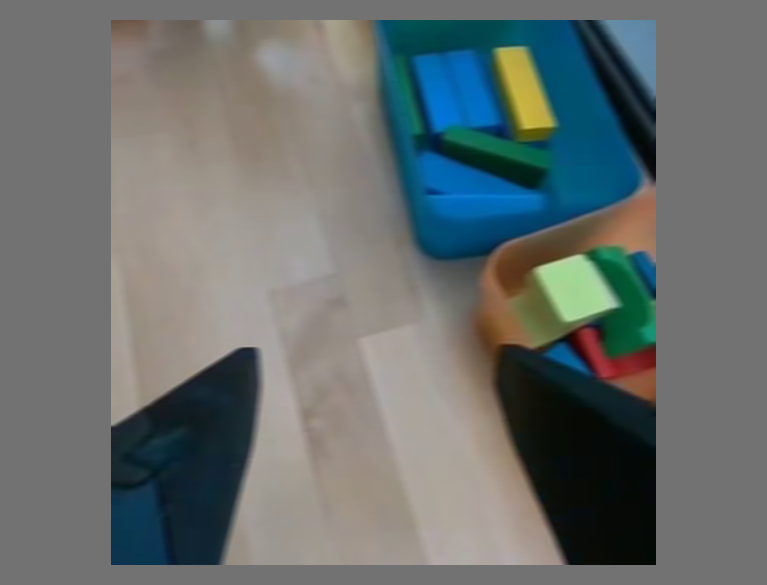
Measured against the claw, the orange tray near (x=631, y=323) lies right.
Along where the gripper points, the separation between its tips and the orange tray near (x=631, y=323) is 15.1 centimeters.
